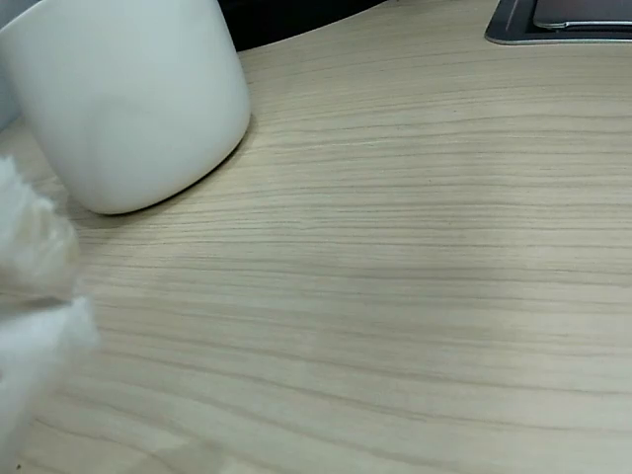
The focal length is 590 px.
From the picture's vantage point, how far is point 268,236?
15.6 centimetres

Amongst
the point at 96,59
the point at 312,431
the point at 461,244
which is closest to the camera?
the point at 312,431

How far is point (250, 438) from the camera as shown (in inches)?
4.09

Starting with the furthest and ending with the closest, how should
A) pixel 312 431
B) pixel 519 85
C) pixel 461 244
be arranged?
pixel 519 85 → pixel 461 244 → pixel 312 431

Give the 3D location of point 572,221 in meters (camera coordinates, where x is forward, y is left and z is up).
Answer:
(0.122, -0.051, 0.007)

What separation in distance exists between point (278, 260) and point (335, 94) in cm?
9.8

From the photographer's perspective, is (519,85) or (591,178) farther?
(519,85)

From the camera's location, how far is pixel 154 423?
0.114 metres

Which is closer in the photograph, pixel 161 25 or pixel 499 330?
pixel 499 330

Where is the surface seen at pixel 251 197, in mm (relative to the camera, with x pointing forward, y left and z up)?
(177, 28, 16)

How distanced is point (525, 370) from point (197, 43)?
141mm

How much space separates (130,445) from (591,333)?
0.095 m

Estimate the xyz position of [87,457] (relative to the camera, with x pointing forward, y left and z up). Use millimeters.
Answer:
(111, 57, -46)

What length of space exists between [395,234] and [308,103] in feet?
0.336

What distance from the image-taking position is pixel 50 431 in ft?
0.396

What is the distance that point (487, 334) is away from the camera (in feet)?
0.348

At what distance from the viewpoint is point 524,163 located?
0.476 ft

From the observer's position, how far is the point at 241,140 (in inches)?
8.43

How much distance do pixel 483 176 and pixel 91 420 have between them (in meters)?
0.115

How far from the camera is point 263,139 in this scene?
0.683 ft

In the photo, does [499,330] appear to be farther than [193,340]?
No

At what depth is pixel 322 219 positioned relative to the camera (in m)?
0.154

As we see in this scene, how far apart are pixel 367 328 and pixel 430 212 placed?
38 mm
